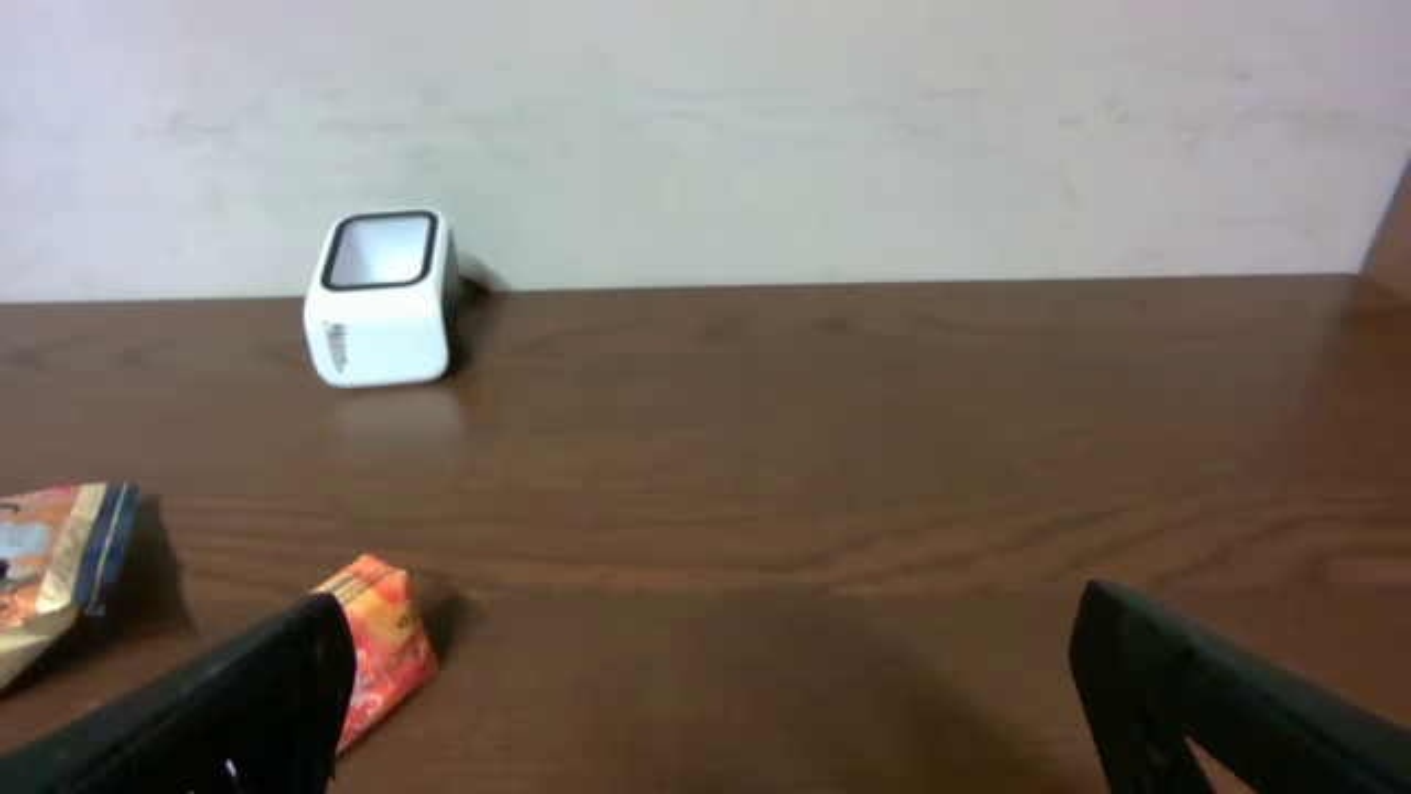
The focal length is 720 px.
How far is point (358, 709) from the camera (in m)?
0.250
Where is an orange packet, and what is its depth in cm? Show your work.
Pixel: (378, 642)
Edge pixels: (364, 554), (388, 713)
Size in the image = √((388 − 364)² + (713 − 554)²) = 161 px
True size ≈ 5.9 cm
Distance = focal length × true size ÷ size in the image = 720 × 5.9 ÷ 161 = 26.4 cm
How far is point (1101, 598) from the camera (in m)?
0.089
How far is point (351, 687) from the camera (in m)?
0.092
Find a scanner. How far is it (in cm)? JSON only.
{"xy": [380, 298], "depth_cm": 44.7}
